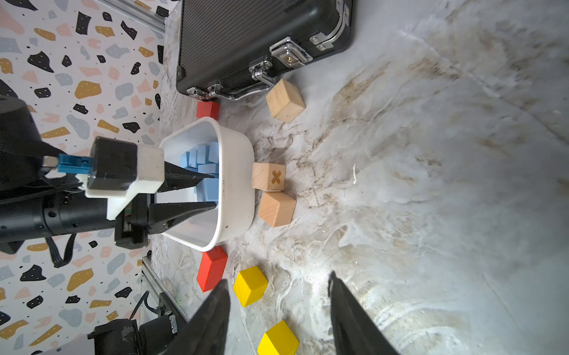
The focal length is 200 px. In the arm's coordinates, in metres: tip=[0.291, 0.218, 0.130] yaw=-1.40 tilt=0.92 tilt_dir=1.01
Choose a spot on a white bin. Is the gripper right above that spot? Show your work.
White bin: at (222, 223)
Where the gripper would land: (371, 247)
Error right in the image ≈ -0.144 m
Error up in the image ≈ 0.012 m
Image right, in the arm's axes = (cos(yaw), sin(yaw)) = (cos(-1.40), sin(-1.40)) = (0.170, -0.985)
Image up, in the arm's axes = (-sin(yaw), cos(yaw)) = (0.985, 0.170)
Move = error right * image right + error up * image up = -0.144 * (0.170, -0.985) + 0.012 * (0.985, 0.170) = (-0.013, 0.144) m
New position = tip + move = (0.291, 0.218) + (-0.013, 0.144) = (0.278, 0.362) m
Length of the move = sqrt((-0.013)^2 + 0.144^2) = 0.145 m
Lined up (within 0.02 m)? 0.145 >= 0.02, so no
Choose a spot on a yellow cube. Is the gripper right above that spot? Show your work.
Yellow cube: at (252, 282)
Where the gripper would land: (371, 247)
Error right in the image ≈ -0.139 m
Error up in the image ≈ -0.059 m
Image right, in the arm's axes = (cos(yaw), sin(yaw)) = (cos(-1.40), sin(-1.40)) = (0.170, -0.985)
Image up, in the arm's axes = (-sin(yaw), cos(yaw)) = (0.985, 0.170)
Move = error right * image right + error up * image up = -0.139 * (0.170, -0.985) + (-0.059) * (0.985, 0.170) = (-0.082, 0.127) m
New position = tip + move = (0.291, 0.218) + (-0.082, 0.127) = (0.209, 0.345) m
Length of the move = sqrt((-0.082)^2 + 0.127^2) = 0.151 m
Lined up (within 0.02 m)? 0.151 >= 0.02, so no
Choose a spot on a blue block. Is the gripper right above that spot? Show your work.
Blue block: at (212, 168)
Where the gripper would land: (371, 247)
Error right in the image ≈ -0.223 m
Error up in the image ≈ 0.083 m
Image right, in the arm's axes = (cos(yaw), sin(yaw)) = (cos(-1.40), sin(-1.40)) = (0.170, -0.985)
Image up, in the arm's axes = (-sin(yaw), cos(yaw)) = (0.985, 0.170)
Move = error right * image right + error up * image up = -0.223 * (0.170, -0.985) + 0.083 * (0.985, 0.170) = (0.044, 0.234) m
New position = tip + move = (0.291, 0.218) + (0.044, 0.234) = (0.335, 0.452) m
Length of the move = sqrt(0.044^2 + 0.234^2) = 0.238 m
Lined up (within 0.02 m)? 0.238 >= 0.02, so no
